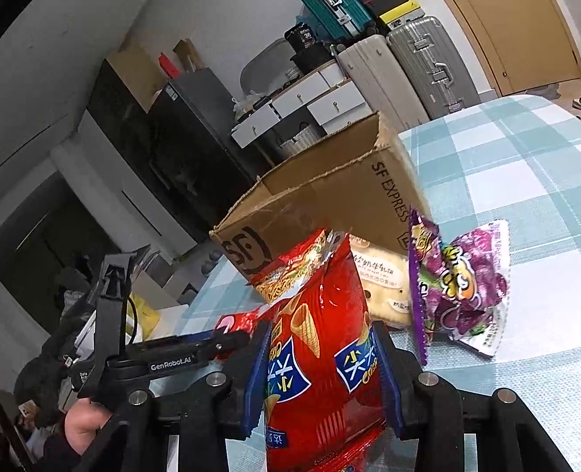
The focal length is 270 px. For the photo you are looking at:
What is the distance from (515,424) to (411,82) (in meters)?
1.653

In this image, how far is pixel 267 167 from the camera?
2.061 m

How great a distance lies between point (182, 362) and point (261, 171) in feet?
6.354

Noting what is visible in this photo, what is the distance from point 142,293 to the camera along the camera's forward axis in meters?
1.172

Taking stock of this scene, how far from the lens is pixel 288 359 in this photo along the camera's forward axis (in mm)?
87

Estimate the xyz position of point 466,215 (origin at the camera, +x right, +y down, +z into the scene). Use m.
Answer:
(0.158, -0.022, 0.208)

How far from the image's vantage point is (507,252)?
127 mm

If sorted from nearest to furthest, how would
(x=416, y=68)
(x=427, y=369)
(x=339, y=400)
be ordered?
(x=339, y=400) < (x=427, y=369) < (x=416, y=68)

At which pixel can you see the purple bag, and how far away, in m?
(462,288), 0.112 m

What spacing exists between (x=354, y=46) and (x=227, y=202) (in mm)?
1557

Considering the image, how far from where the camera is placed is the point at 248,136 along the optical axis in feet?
5.886

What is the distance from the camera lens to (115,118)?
2.039m

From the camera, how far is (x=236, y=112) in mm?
1921

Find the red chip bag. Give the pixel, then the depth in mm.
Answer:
[321,376], 83 mm

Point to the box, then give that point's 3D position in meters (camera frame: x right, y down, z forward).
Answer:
(330, 204), at (0.029, -0.024, 0.199)

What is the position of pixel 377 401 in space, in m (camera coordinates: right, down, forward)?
(0.030, 0.060, 0.081)

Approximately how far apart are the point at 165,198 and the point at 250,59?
1.540 metres

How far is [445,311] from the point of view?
11.9 centimetres

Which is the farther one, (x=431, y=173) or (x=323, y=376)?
(x=431, y=173)

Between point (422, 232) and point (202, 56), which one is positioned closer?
point (422, 232)
